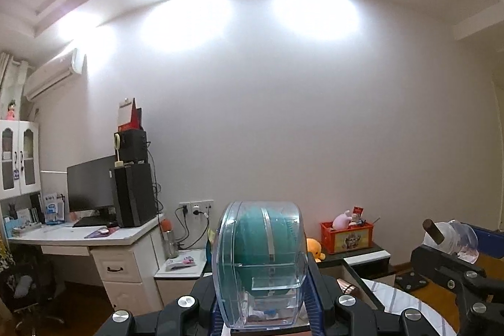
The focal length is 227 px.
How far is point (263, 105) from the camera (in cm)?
143.2
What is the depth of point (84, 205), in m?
1.278
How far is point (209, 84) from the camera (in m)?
1.383
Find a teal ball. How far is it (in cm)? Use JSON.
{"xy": [262, 259], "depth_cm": 7.9}
